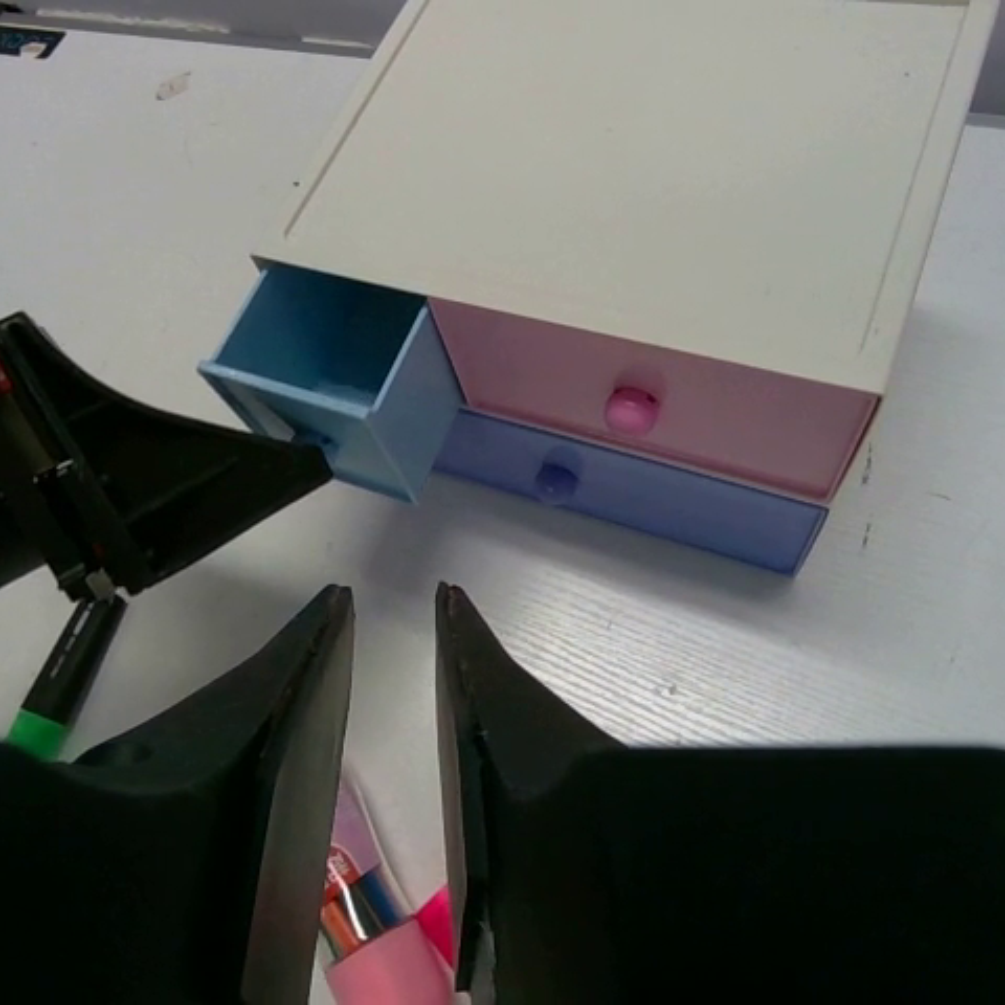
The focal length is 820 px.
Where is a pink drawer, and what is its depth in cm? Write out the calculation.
Pixel: (635, 390)
Edges: (453, 361), (854, 448)
Span in the image = √((854 − 453)² + (448 − 361)²) = 410 px
Real span ≈ 14.8 cm
Distance = focal length × real span / span in the image = 820 × 14.8 / 410 = 29.6 cm
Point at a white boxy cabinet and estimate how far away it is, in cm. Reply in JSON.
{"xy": [656, 189], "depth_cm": 28.6}
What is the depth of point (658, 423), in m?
0.30
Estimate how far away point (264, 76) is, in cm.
62.6
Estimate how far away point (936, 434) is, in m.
0.39
